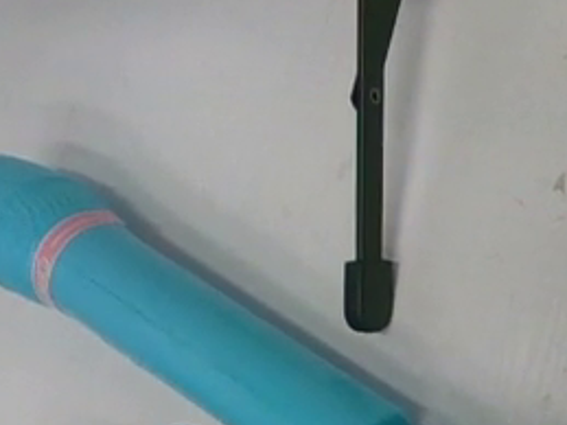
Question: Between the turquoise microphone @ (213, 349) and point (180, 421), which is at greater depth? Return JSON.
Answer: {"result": "point (180, 421)"}

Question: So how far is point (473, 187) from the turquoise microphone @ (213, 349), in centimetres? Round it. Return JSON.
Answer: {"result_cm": 9}

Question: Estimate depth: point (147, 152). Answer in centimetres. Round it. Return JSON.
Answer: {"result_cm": 37}

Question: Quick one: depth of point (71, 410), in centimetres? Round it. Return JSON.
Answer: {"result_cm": 37}

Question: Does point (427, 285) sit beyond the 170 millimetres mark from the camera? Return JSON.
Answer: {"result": true}

